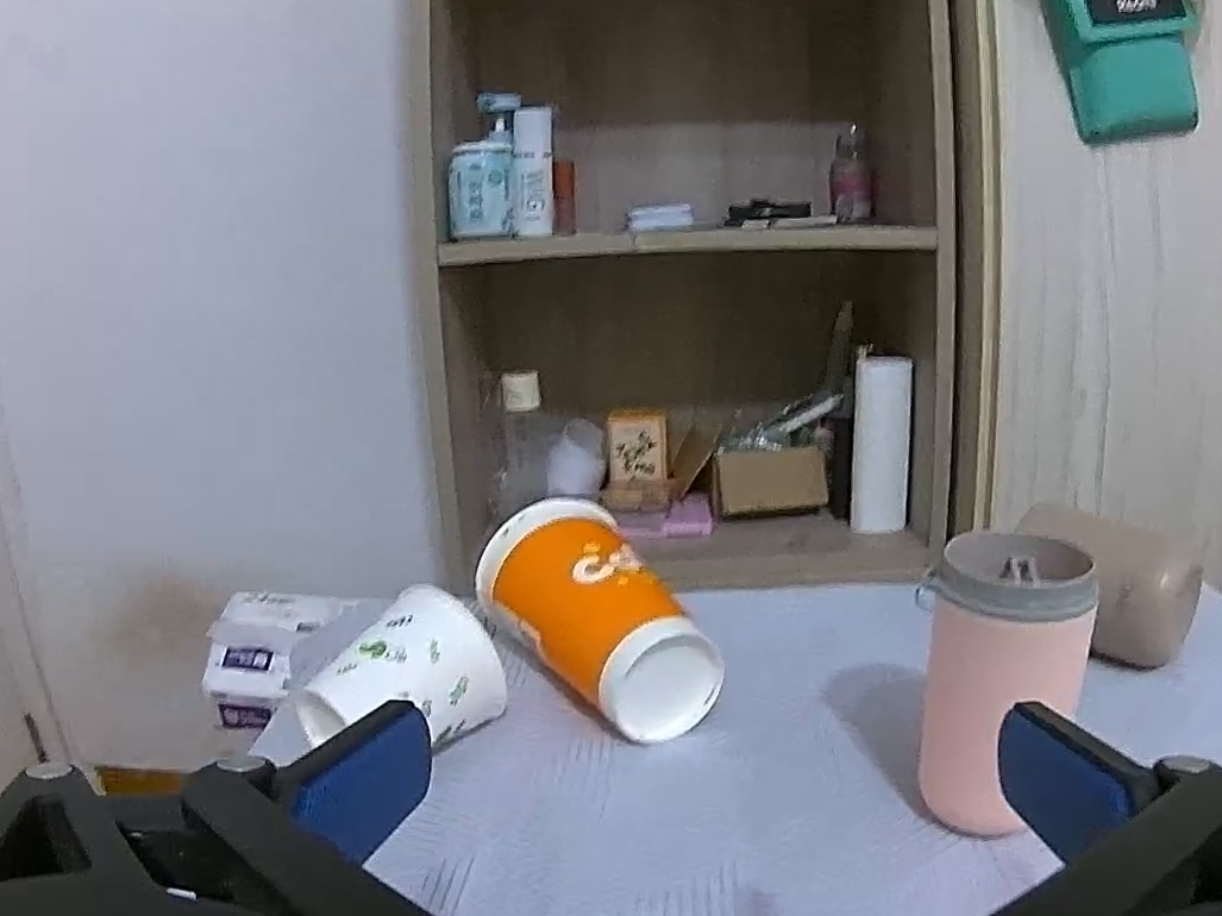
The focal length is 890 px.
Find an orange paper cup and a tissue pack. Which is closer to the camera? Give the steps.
Orange paper cup: pixel (600, 620), depth ~ 41.0 cm
Tissue pack: pixel (255, 650), depth ~ 93.2 cm
Comparison: 41.0 < 93.2
Closer: orange paper cup
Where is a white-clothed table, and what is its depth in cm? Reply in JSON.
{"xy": [790, 780], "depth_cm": 37.7}
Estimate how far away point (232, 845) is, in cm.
7.0
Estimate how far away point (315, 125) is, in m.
1.018
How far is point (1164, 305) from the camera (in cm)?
74.3
